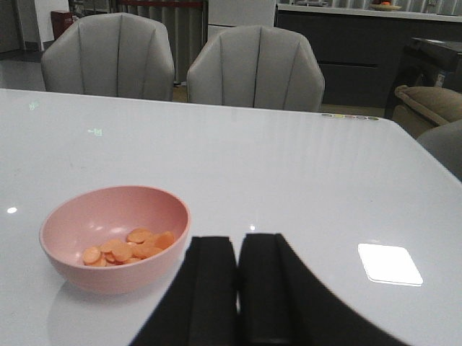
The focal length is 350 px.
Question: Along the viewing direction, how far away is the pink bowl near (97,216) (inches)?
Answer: About 14.8 in

